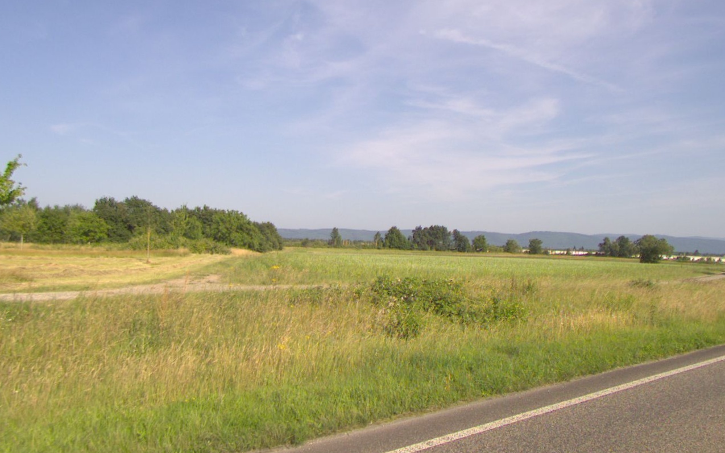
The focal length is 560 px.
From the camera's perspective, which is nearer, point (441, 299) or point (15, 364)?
point (15, 364)

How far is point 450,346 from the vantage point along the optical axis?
987 cm

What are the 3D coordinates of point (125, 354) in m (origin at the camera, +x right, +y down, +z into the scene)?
(-3.58, 1.86, 8.16)

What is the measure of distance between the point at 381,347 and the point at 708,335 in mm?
7269

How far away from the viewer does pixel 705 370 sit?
8.66m

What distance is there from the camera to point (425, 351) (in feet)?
29.6

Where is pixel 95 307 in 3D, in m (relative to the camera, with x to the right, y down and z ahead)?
(-4.83, 1.41, 9.75)

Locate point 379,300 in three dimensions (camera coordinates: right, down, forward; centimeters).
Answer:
(40, 178, 1393)

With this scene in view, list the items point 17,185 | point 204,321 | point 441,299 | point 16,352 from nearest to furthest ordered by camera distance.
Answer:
point 16,352
point 204,321
point 441,299
point 17,185

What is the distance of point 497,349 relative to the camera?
32.5 feet

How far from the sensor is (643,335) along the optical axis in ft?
37.6

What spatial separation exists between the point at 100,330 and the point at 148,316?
1614 mm

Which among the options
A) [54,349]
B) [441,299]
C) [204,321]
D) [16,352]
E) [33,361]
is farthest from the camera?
[441,299]

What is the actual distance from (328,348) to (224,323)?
8.17 ft

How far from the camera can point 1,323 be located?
802cm

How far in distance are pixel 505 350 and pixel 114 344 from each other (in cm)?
674

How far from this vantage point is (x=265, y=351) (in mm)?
9243

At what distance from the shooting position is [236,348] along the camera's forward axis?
903 cm

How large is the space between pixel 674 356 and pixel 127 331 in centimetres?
922

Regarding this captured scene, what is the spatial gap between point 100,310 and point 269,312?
3.37m

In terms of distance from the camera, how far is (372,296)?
46.8 feet

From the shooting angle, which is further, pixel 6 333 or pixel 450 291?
pixel 450 291

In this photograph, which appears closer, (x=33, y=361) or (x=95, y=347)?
(x=33, y=361)
